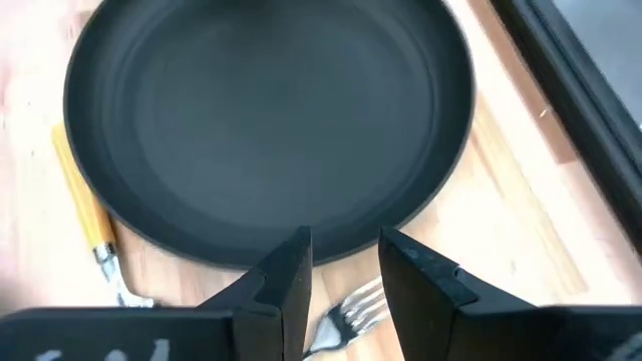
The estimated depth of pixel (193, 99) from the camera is 23 cm.
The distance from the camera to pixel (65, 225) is 20 cm.
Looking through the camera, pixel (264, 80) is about 24 cm away.
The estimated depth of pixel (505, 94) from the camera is 24 cm.
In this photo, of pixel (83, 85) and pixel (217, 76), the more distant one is pixel (217, 76).
